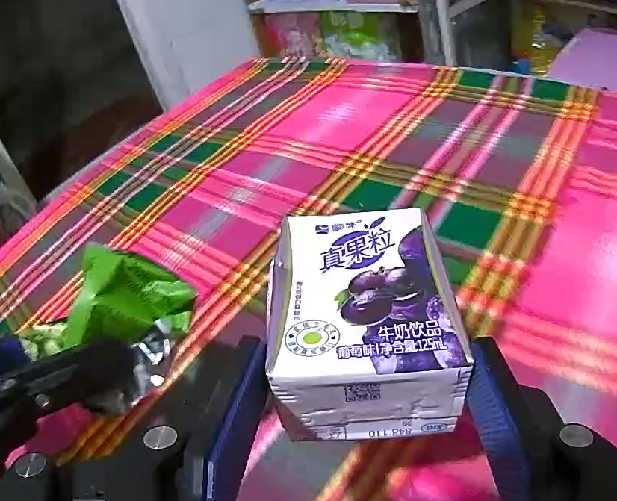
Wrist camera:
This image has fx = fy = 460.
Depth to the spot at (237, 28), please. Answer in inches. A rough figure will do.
roughly 55 inches
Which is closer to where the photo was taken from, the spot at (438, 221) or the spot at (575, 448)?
the spot at (575, 448)
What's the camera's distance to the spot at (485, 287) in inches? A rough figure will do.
roughly 9 inches
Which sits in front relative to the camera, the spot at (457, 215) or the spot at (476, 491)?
the spot at (476, 491)
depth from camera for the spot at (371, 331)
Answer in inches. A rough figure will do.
roughly 5 inches
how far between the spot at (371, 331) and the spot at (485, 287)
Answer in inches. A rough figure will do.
roughly 6 inches
